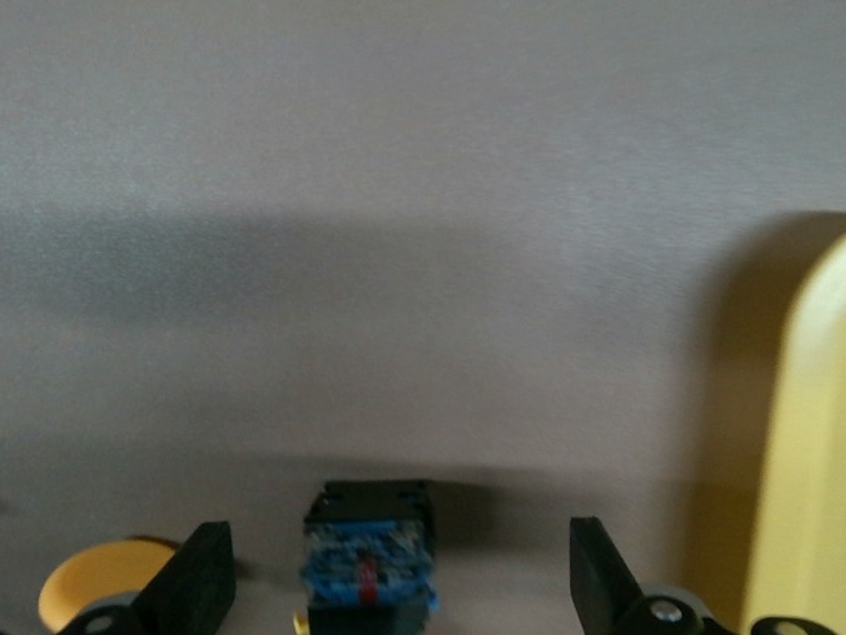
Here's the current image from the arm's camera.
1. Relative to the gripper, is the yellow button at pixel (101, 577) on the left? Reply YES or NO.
YES
